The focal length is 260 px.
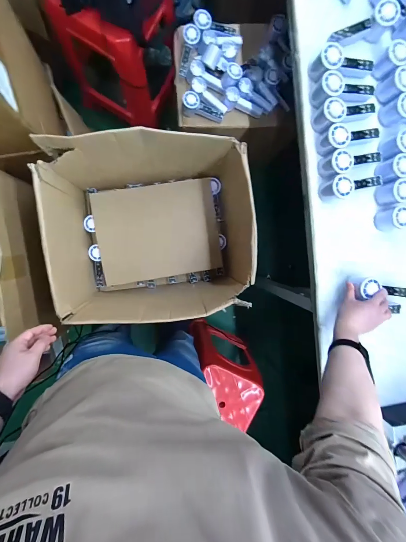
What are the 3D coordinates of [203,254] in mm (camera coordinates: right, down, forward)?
(2, -57, 914)

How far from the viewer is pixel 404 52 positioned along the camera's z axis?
1.996ft

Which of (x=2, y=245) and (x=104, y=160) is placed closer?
(x=2, y=245)

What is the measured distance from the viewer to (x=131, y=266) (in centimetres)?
81.9

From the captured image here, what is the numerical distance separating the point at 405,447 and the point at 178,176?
1.03 metres

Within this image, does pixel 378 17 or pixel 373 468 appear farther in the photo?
pixel 378 17

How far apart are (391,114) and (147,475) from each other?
0.89 metres

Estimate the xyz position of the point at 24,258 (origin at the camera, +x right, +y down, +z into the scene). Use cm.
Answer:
(-49.2, -3.5, 71.3)

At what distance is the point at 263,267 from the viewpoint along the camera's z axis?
1.50 metres

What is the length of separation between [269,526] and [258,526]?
0.041ft

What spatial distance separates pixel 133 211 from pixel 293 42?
0.64 m

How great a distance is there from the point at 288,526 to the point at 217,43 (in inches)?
48.49

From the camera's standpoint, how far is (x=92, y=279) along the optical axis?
92.0cm

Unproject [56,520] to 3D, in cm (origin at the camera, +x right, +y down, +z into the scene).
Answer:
(-11.5, 19.5, 20.3)

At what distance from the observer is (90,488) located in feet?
0.74

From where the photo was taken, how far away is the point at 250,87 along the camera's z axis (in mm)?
953

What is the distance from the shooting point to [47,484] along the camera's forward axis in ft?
0.75

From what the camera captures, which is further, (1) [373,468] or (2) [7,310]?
(2) [7,310]

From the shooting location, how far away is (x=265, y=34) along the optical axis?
3.113ft

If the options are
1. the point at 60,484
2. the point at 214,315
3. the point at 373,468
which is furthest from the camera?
the point at 214,315

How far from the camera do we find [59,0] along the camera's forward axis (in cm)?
77.6

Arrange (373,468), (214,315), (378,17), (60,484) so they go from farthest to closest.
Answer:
1. (214,315)
2. (378,17)
3. (373,468)
4. (60,484)

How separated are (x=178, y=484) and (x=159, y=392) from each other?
0.16m
